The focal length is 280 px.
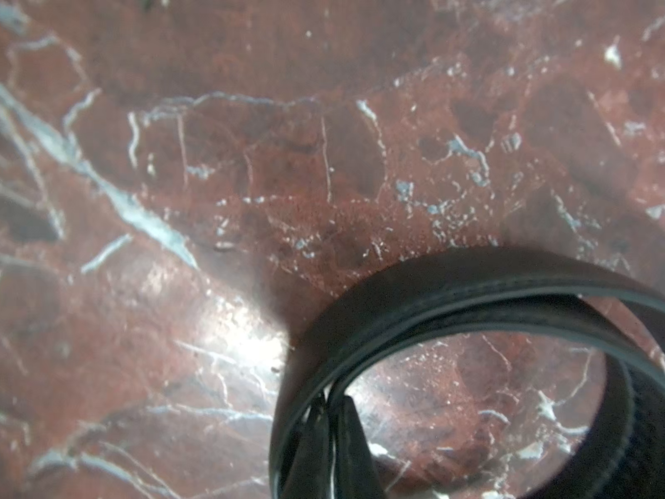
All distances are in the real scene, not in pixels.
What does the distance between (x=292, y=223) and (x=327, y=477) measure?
68 millimetres

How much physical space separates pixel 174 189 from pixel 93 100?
3.2 centimetres

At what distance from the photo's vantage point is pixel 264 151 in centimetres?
9.1

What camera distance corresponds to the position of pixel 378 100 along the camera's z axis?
89mm

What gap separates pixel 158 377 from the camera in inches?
4.38

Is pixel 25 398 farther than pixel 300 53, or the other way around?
pixel 25 398

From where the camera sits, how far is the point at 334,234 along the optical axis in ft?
0.330

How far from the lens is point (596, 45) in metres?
0.090

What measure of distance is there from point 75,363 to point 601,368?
22.3 centimetres

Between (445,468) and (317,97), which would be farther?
(445,468)

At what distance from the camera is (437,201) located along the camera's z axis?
0.329 ft

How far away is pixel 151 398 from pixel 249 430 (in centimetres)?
4.2

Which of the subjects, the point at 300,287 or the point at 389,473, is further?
the point at 389,473

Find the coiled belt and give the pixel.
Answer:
[451,298]

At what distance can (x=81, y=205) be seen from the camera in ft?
0.299

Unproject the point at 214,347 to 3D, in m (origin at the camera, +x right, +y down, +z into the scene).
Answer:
(-0.046, 0.036, 0.109)

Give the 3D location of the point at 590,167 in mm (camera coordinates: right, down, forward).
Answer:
(94, -28, 101)

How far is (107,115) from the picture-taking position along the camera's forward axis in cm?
8.5
